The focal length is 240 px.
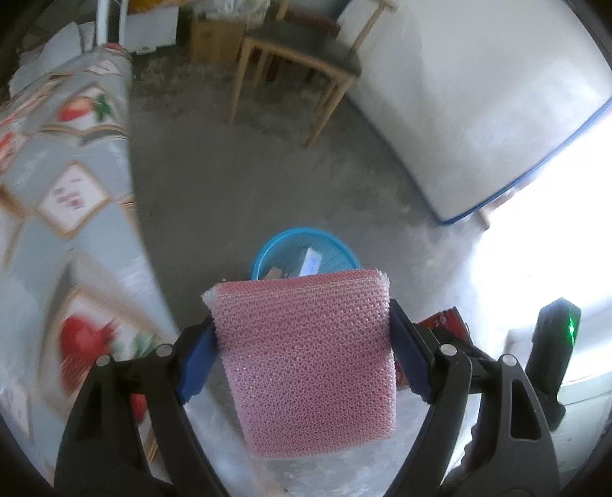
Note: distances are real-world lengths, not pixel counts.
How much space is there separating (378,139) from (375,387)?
4.348ft

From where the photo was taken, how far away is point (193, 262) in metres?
0.601

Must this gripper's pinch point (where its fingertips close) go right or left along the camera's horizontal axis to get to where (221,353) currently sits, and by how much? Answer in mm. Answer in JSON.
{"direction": "left", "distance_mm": 39}

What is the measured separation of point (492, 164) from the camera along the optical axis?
778 millimetres

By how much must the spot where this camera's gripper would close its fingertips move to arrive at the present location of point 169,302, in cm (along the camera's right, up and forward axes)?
(-36.6, -12.3, 40.3)

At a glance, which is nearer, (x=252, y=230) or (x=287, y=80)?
(x=252, y=230)

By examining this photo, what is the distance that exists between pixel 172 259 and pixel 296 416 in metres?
0.619

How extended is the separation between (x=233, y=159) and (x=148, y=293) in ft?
2.341

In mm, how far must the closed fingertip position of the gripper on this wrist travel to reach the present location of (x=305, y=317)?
35

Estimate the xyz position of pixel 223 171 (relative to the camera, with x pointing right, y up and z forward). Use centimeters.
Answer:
(-28.9, 24.9, 74.8)

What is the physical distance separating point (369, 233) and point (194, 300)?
0.653 m

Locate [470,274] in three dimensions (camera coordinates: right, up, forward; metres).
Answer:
(0.902, -0.172, 1.067)

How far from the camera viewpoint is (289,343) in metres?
0.093

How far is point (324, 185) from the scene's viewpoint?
0.888m

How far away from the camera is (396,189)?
1.063 m

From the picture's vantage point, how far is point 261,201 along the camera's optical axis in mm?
758

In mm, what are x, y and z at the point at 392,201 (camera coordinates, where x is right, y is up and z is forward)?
(386, 191, 1010)

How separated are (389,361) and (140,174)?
0.849 m

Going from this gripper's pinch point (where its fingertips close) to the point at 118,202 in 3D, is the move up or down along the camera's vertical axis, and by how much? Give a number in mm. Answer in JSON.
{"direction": "up", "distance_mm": 75}

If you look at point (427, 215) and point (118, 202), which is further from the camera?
point (427, 215)

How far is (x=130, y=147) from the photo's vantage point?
637 mm

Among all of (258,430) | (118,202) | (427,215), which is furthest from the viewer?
(427,215)

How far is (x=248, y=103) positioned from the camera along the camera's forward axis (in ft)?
3.041

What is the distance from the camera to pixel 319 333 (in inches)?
3.70

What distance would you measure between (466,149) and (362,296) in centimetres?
114.0

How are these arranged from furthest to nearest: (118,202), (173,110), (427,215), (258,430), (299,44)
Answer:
(427,215), (173,110), (299,44), (118,202), (258,430)
